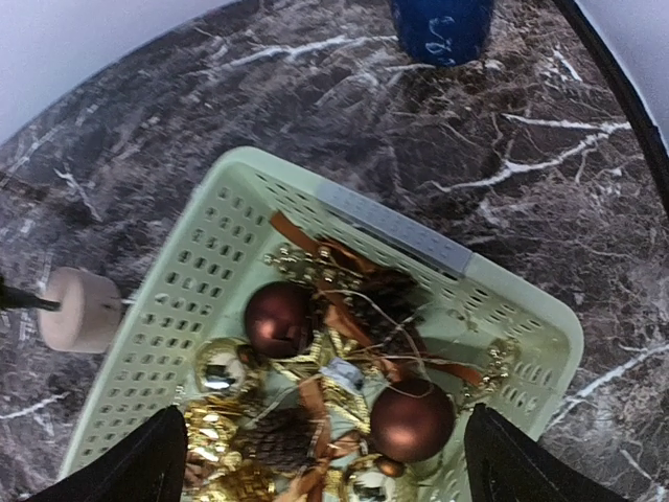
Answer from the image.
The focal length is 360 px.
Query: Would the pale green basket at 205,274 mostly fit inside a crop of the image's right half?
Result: No
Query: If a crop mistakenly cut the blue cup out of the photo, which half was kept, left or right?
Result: Left
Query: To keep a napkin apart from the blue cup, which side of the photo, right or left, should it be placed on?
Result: Left
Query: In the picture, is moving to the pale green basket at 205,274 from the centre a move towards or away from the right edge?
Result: Away from
